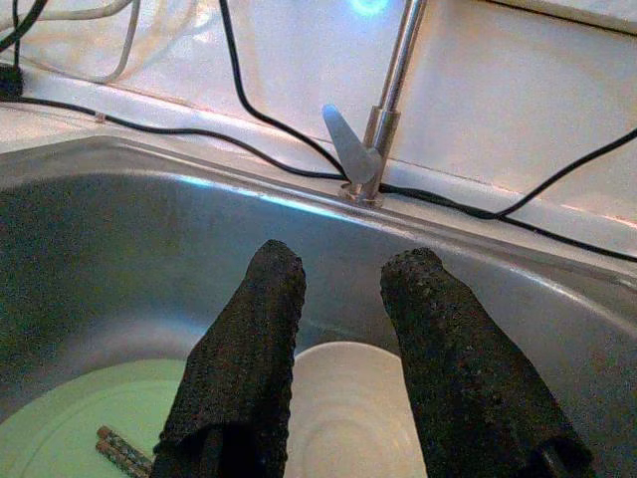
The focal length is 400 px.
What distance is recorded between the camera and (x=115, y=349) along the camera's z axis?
1.164ft

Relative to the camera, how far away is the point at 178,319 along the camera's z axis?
38.3cm

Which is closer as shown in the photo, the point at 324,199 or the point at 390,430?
the point at 390,430

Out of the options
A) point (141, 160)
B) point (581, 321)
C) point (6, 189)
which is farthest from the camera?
point (141, 160)

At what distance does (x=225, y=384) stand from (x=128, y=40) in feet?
1.452

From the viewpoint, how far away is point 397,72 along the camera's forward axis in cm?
33.2

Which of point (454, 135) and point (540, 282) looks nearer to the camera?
point (540, 282)

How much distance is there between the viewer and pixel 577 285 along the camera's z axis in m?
0.322

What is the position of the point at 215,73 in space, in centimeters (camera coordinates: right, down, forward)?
(-10.7, -16.8, 41.8)

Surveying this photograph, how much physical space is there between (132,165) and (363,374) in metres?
0.265

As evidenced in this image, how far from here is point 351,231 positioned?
35.1 cm

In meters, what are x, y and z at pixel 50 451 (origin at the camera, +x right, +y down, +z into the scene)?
(-0.178, 0.146, 0.266)

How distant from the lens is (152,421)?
0.300 m

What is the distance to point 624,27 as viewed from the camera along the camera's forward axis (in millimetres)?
336

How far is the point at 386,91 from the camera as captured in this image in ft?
1.123

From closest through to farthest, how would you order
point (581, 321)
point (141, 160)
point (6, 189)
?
1. point (6, 189)
2. point (581, 321)
3. point (141, 160)

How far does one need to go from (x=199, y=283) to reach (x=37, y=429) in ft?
0.520

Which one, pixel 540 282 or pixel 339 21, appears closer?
pixel 540 282

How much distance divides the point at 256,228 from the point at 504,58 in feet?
0.908

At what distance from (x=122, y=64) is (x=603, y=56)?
1.530ft

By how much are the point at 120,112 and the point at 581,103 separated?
1.524 ft

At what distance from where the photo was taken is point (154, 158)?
368mm

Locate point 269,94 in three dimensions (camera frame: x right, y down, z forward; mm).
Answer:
(-50, -145, 417)
